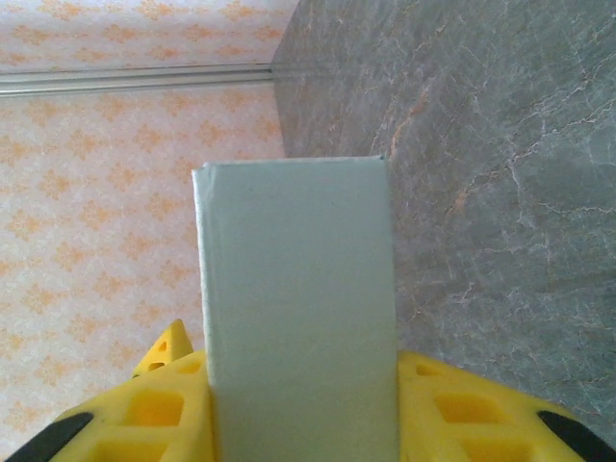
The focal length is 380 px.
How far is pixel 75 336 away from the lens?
73.4cm

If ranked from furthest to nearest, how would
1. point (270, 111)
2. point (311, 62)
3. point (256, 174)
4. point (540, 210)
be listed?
point (270, 111) > point (311, 62) > point (540, 210) > point (256, 174)

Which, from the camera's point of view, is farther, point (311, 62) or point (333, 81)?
point (311, 62)

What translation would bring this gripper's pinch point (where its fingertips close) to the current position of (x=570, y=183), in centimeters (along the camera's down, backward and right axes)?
(-6.2, -13.0, 15.4)

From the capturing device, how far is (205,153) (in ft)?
2.663

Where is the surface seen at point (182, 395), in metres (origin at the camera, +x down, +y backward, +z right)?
(0.032, -0.071, -0.024)

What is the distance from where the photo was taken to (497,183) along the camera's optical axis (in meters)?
0.277

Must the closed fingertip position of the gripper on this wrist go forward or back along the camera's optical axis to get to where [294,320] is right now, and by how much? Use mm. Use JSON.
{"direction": "back", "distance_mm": 17}

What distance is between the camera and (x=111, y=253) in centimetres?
75.5

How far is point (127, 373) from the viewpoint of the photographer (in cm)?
76.1

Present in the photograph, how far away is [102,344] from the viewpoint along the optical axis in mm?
748

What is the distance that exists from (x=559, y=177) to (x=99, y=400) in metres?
0.257

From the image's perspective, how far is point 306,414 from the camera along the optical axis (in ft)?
0.250

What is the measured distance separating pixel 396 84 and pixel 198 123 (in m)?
0.546

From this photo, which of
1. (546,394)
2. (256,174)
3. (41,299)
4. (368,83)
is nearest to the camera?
(256,174)

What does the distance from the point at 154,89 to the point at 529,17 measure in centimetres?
73.4

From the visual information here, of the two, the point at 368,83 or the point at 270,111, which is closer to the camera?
the point at 368,83

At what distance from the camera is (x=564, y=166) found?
0.737 ft

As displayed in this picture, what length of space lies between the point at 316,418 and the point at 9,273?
0.850 meters

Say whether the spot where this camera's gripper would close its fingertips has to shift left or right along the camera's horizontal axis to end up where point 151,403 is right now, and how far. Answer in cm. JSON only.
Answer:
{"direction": "left", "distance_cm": 3.1}

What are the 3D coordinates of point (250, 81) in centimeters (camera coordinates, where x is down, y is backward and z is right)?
(-32.5, -83.1, -13.6)

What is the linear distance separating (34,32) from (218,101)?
1.089 ft

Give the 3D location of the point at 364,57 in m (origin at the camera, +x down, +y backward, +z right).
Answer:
(-0.196, -0.430, 0.060)

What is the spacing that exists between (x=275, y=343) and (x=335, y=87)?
0.492 meters

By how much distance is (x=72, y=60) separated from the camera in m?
0.675

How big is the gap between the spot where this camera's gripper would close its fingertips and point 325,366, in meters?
0.018

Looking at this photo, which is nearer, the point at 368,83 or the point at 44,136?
the point at 368,83
